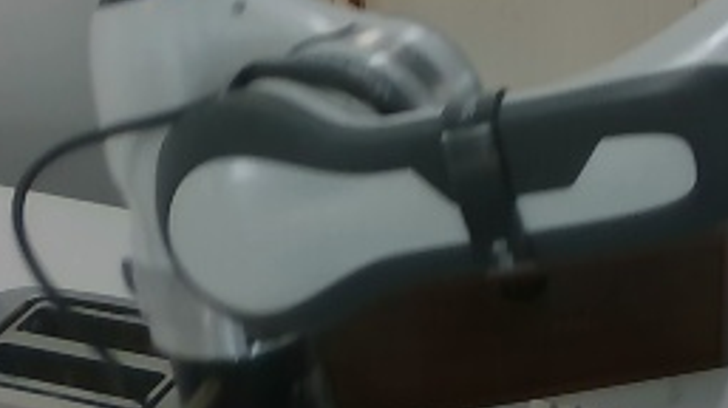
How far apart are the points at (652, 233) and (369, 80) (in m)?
0.146
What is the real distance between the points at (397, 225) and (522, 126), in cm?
6.2
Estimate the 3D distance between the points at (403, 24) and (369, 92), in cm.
6.6
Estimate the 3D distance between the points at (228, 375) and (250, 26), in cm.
17.1
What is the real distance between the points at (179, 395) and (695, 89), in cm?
34.3
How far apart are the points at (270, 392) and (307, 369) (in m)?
0.024
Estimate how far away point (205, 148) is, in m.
0.666
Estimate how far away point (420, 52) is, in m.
0.739
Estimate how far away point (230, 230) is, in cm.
66.4
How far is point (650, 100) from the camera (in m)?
0.604
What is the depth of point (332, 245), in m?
0.659
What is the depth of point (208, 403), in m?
0.840
